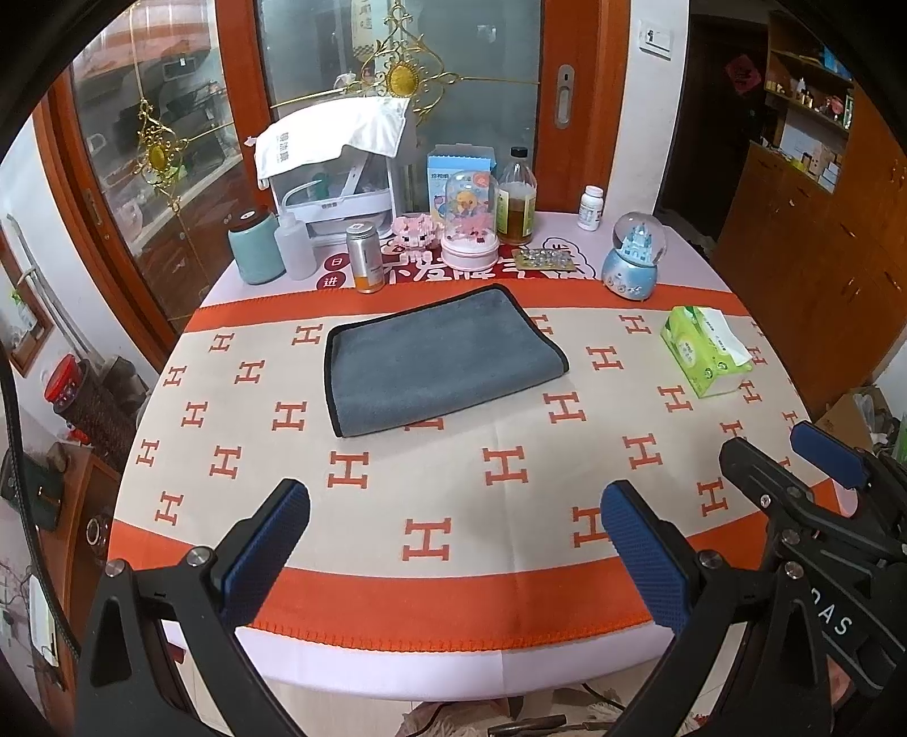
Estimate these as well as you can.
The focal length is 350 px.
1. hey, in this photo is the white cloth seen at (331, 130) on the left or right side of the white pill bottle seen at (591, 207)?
Left.
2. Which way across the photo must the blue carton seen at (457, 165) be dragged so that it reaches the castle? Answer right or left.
Right.
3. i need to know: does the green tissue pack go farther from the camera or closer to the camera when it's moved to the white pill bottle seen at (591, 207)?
Farther.
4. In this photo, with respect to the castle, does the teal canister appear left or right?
Left.
